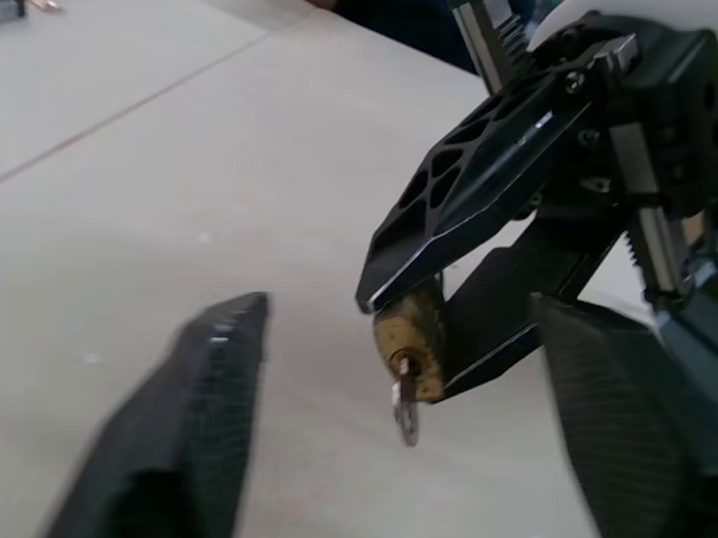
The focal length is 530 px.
point (x=599, y=144) observed depth: 0.123 metres
point (x=613, y=195) z-depth: 0.130 metres
point (x=644, y=97) or point (x=203, y=344) nearer camera: Point (x=203, y=344)
